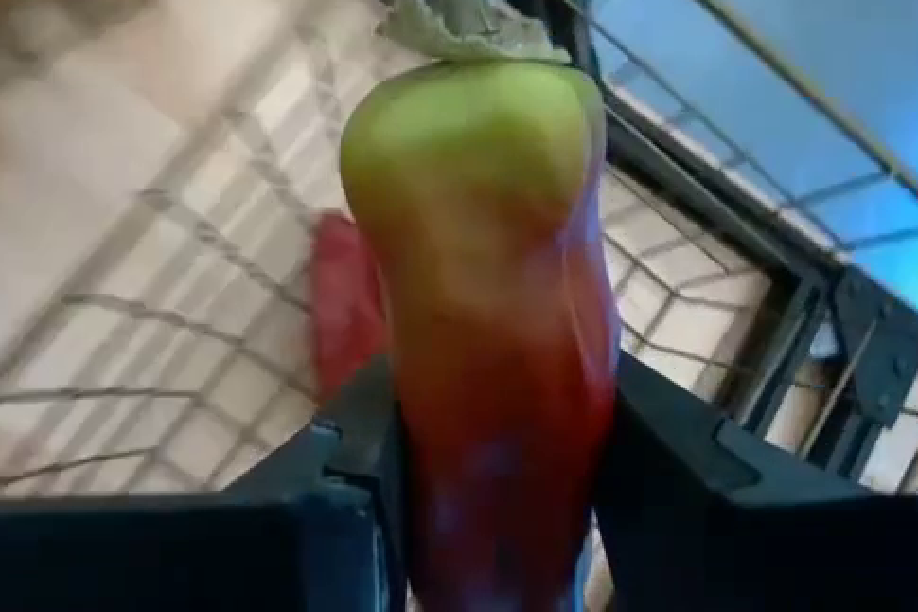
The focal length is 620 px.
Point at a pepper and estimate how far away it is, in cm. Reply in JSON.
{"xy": [472, 150], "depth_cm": 6.8}
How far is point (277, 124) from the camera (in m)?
0.278
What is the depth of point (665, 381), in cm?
8.8
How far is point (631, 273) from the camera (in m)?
0.304
